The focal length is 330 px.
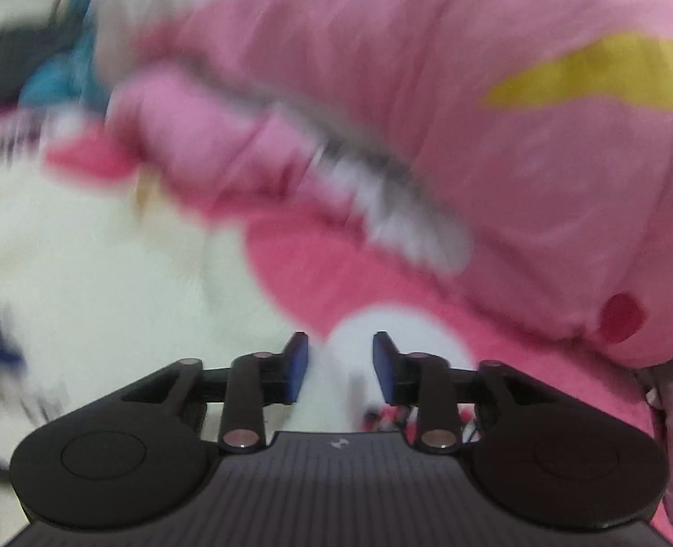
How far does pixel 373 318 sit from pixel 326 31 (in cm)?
18.9

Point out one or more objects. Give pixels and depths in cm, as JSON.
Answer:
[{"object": "sweater", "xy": [222, 146], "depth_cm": 22.5}]

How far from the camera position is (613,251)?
0.438 feet

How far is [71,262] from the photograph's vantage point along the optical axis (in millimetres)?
178

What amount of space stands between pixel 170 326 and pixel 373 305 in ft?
0.440

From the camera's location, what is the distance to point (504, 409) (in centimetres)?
6.2

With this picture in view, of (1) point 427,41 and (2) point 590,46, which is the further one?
(1) point 427,41

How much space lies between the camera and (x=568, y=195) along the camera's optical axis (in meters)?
0.138

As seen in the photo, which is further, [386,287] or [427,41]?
[386,287]

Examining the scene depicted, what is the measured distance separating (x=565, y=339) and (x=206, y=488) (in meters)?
0.224

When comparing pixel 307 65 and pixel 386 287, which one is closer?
pixel 307 65

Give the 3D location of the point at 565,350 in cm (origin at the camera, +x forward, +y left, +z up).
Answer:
(18.7, -15.7, -5.5)

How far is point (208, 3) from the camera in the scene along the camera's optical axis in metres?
0.173

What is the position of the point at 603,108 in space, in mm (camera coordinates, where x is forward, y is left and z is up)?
(109, -130, 79)

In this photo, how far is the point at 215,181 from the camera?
0.698 ft

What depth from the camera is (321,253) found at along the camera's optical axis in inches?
9.45

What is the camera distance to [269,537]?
0.113 ft

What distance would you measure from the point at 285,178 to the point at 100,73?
0.240 meters
